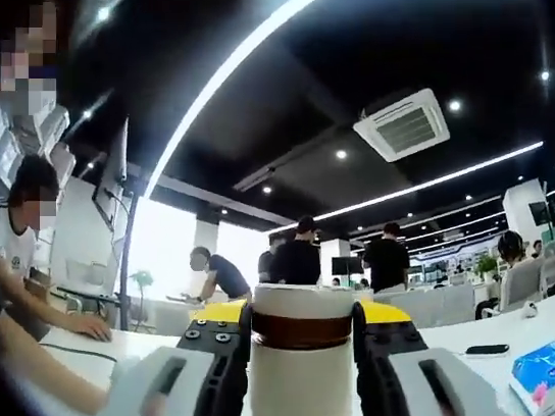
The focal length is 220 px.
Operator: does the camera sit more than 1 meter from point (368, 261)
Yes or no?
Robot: Yes
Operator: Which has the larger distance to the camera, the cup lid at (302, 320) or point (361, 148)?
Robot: Point (361, 148) is more distant.
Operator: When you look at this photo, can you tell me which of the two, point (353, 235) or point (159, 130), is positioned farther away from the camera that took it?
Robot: Point (353, 235) is the more distant one.
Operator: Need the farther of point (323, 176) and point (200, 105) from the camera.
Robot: Point (323, 176) is the farther one.
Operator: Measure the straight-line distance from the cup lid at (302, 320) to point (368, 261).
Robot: I get 2.45 meters.
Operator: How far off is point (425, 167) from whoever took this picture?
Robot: About 3.01 meters.
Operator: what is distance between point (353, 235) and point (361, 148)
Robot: Around 3.63 meters.
